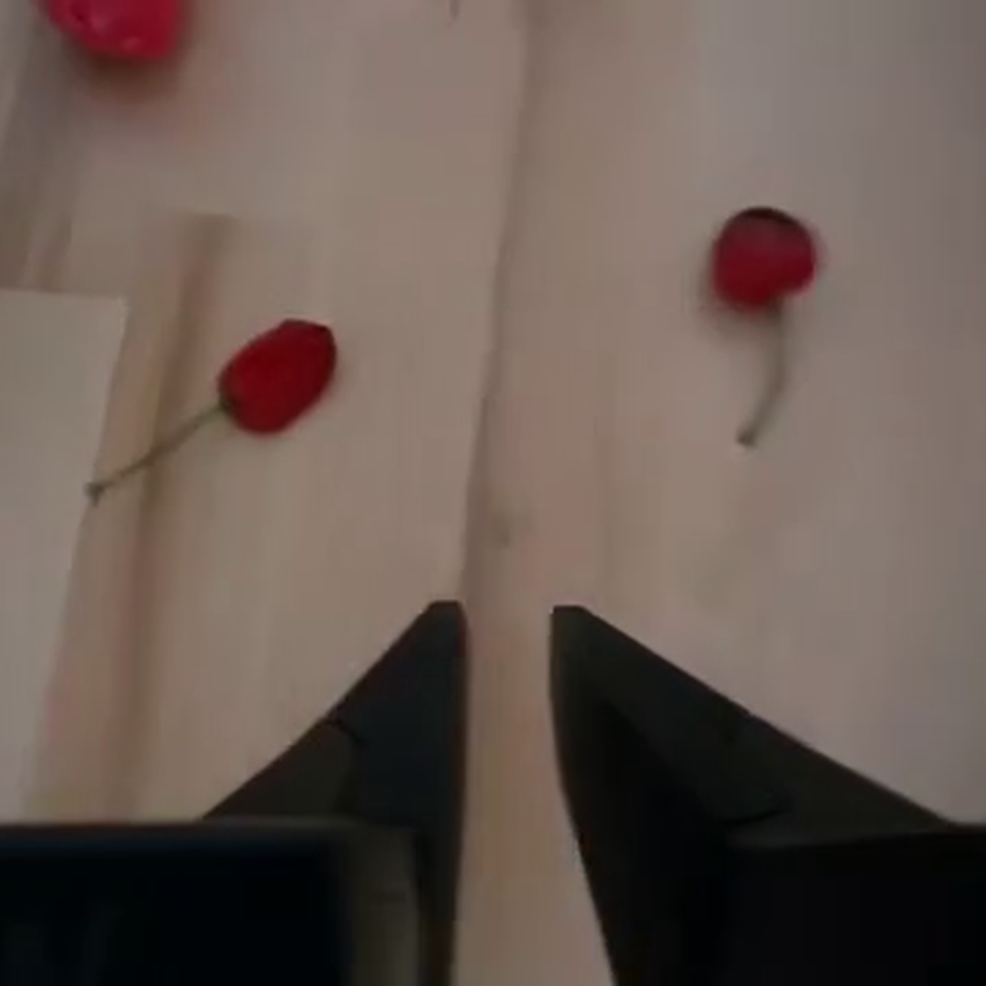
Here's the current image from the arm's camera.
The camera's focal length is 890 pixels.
Query: Would taping a card over the right half of the image leave the green stem near column 187, row 428 mostly uncovered?
Result: Yes
Query: Looking at a see-through print of this image from behind, is the green stem near column 187, row 428 to the right or left of the red fruit near column 765, row 247?
Result: Right
